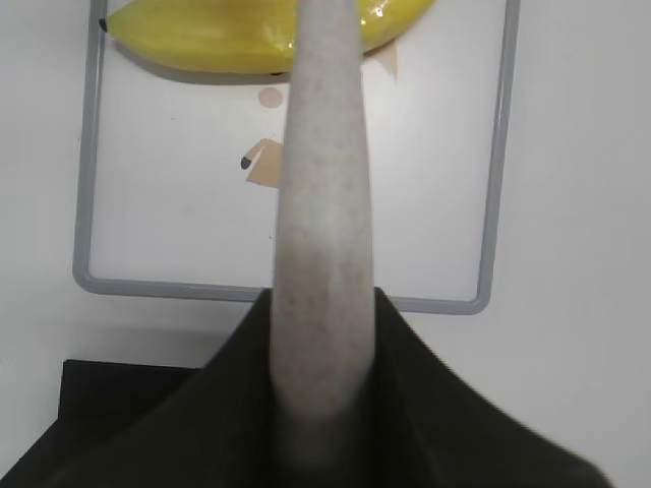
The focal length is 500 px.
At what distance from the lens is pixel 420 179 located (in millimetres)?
273

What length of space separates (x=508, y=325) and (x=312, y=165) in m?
0.23

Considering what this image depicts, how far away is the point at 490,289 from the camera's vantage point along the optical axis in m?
0.28

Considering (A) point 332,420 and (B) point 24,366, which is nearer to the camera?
(A) point 332,420

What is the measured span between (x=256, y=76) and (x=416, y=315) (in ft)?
0.51

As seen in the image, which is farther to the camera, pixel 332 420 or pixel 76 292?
pixel 76 292

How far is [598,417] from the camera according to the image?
0.29m

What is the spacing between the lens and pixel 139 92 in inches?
10.12

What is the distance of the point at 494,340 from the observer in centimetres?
28.6

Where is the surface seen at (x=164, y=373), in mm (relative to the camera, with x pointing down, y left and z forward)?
(79, 87, 268)

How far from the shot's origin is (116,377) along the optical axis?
265 mm

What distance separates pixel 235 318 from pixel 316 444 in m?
0.19

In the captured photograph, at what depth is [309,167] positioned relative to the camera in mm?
88

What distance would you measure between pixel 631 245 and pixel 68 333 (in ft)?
1.03

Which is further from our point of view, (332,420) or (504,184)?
(504,184)

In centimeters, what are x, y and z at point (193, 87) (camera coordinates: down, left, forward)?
(-7.1, 6.9, 25.9)

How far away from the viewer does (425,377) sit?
0.08m

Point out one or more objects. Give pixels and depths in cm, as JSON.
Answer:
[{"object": "banana", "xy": [203, 42], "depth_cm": 23.1}]
